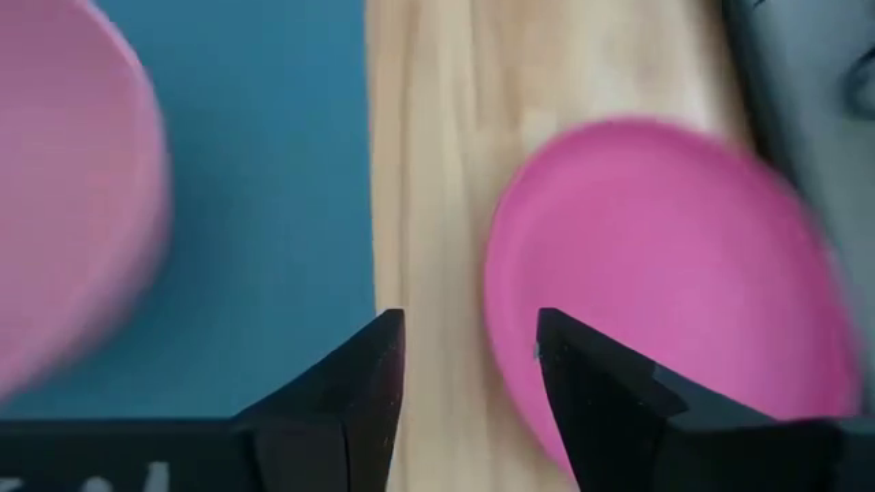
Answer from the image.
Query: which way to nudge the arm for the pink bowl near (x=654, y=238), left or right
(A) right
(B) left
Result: (A) right
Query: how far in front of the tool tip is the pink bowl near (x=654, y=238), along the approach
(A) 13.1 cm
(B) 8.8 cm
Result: (A) 13.1 cm
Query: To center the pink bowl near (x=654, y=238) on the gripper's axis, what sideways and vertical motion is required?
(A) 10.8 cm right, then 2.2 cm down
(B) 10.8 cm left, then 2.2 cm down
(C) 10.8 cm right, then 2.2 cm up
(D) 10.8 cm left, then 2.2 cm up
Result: (A) 10.8 cm right, then 2.2 cm down
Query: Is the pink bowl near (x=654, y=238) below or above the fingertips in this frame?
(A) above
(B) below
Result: (A) above
